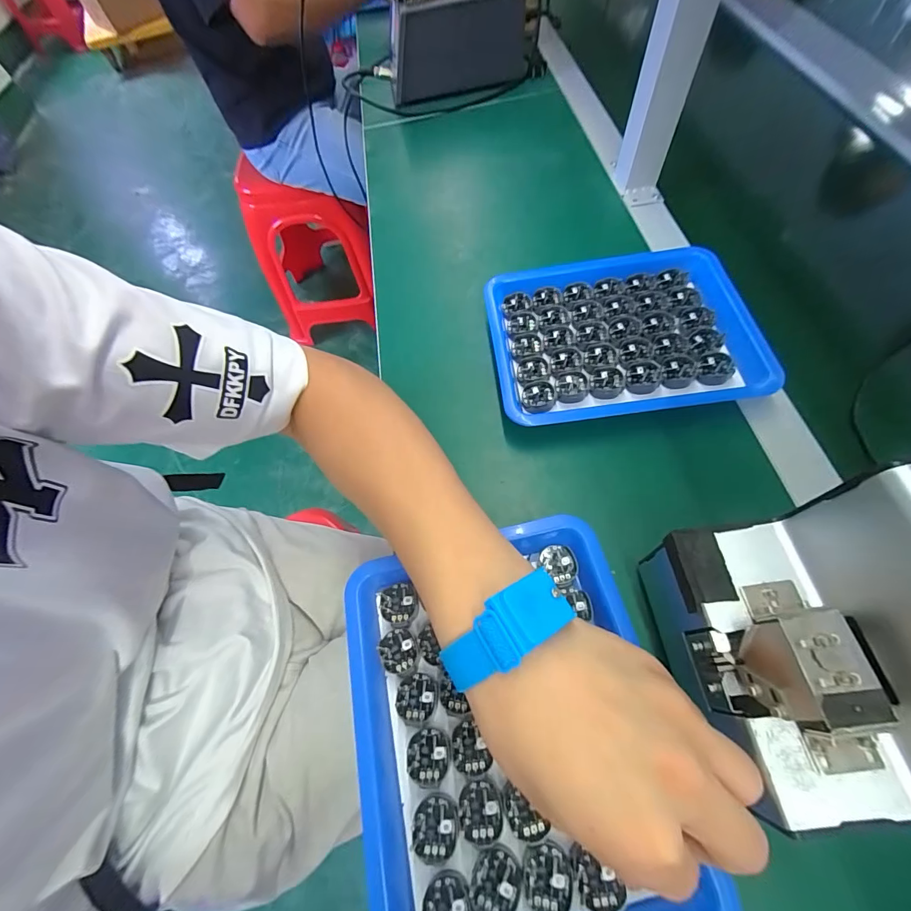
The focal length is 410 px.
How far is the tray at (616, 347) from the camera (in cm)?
36.4
